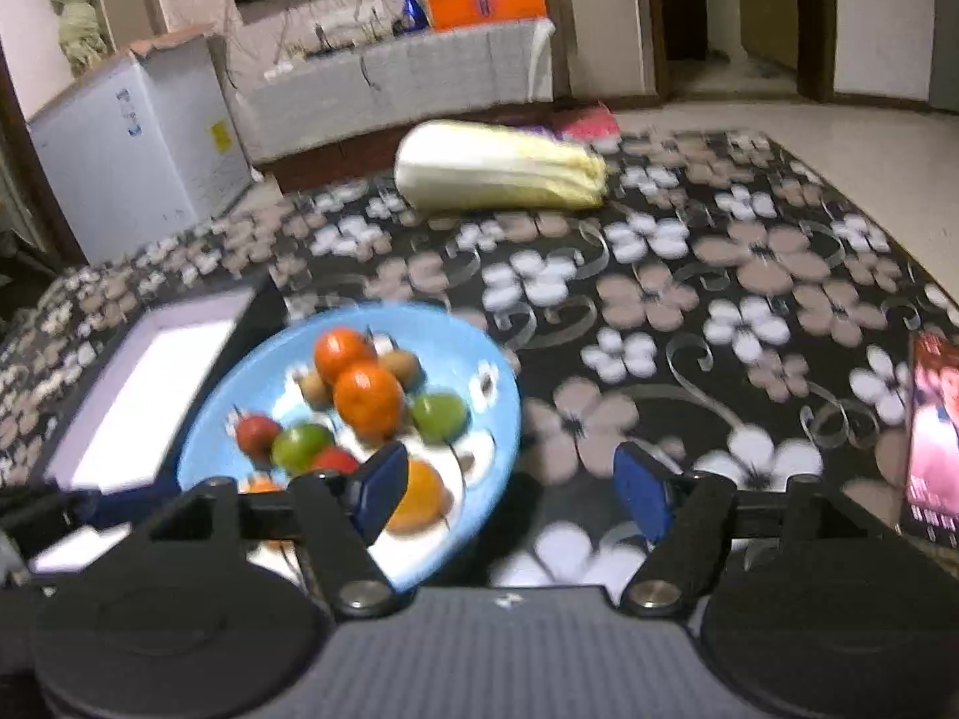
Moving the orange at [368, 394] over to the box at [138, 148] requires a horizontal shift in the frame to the left.
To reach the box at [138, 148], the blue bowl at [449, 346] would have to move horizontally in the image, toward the left.
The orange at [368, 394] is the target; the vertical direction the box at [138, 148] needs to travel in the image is down.
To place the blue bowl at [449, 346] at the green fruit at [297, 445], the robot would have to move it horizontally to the left in the image.
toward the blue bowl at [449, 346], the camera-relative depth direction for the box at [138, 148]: closer
